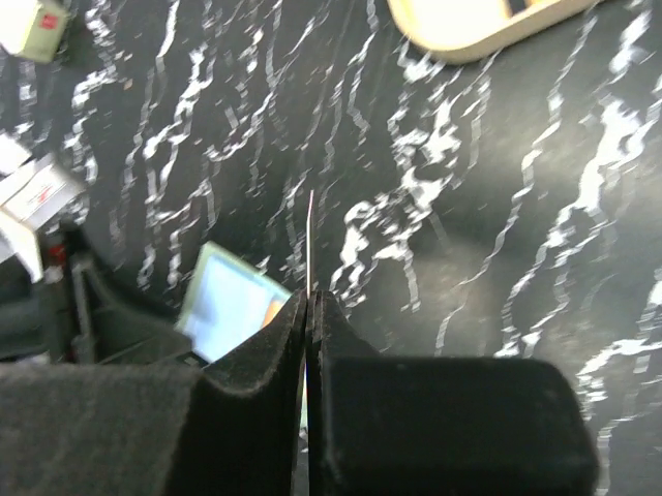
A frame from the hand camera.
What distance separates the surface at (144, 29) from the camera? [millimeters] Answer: 365 millimetres
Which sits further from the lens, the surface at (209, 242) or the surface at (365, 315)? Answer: The surface at (209, 242)
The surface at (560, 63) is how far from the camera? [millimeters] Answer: 244 millimetres
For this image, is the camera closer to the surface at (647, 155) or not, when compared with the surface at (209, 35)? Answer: Yes
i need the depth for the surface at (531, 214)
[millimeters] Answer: 263 millimetres
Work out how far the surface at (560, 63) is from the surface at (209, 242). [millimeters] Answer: 301 millimetres
